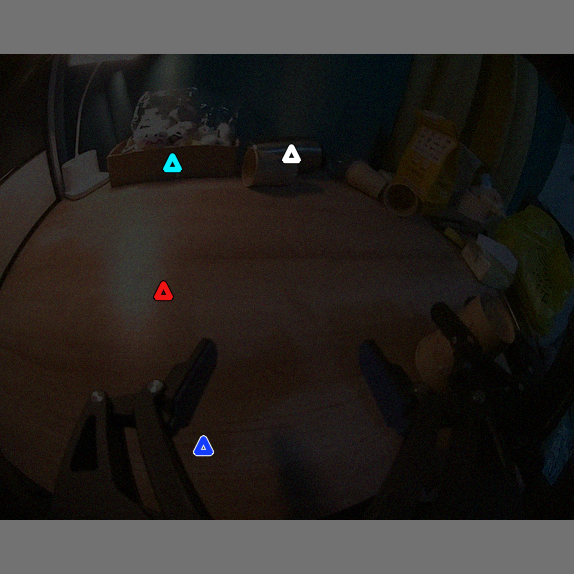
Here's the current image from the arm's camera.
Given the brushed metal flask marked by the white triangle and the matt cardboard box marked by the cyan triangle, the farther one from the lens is the brushed metal flask.
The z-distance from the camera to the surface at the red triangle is 18 cm.
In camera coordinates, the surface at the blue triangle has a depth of 11 cm.
